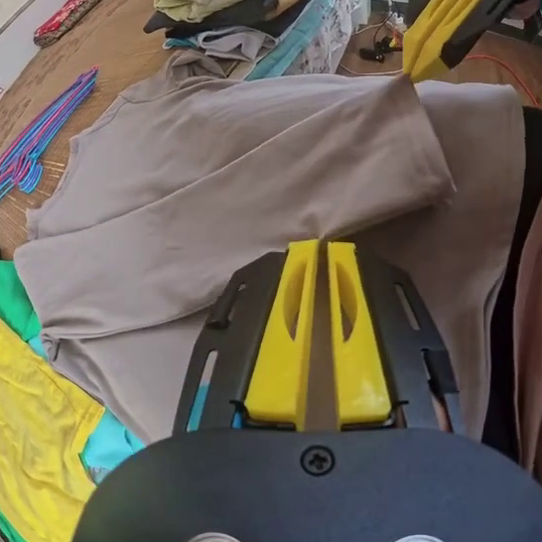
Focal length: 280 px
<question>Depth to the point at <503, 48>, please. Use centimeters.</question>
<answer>It's about 85.2 cm away.</answer>
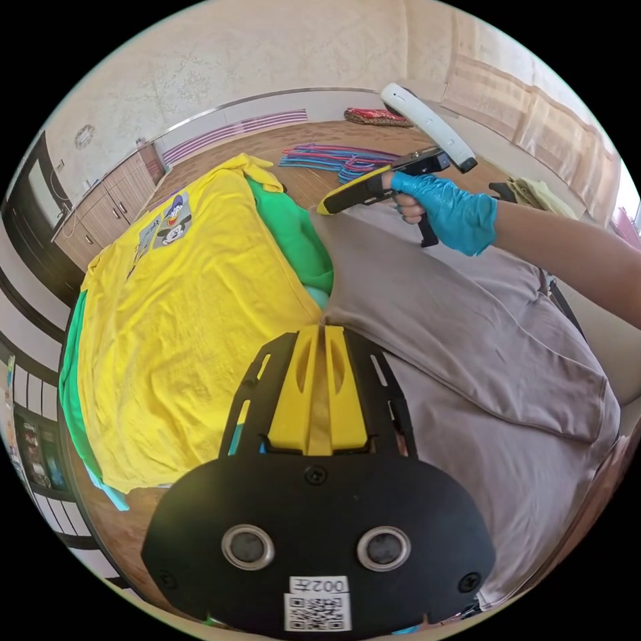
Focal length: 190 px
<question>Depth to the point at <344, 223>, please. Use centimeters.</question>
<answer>It's about 27.7 cm away.</answer>
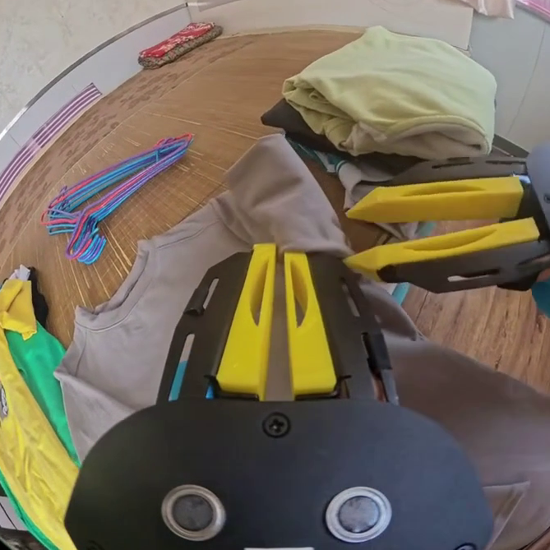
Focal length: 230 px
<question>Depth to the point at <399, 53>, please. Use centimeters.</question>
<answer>It's about 22.0 cm away.</answer>
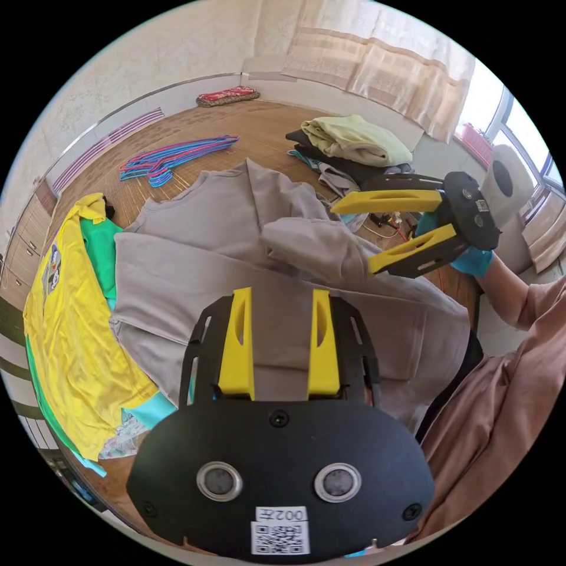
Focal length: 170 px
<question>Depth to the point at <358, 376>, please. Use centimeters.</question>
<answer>It's about 6.3 cm away.</answer>
